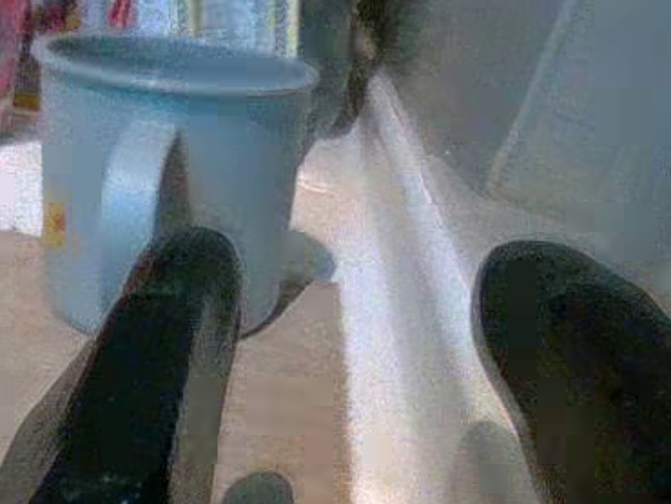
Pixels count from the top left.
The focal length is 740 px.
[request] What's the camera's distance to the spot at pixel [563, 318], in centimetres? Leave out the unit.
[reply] 8.1
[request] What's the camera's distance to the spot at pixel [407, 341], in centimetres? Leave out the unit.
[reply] 20.5
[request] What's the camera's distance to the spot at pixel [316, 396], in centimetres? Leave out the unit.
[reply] 19.9
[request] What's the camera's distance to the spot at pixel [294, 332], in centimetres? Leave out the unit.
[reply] 22.8
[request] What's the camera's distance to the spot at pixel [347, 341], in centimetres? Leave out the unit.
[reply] 22.8
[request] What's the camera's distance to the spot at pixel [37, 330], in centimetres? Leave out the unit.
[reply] 20.9
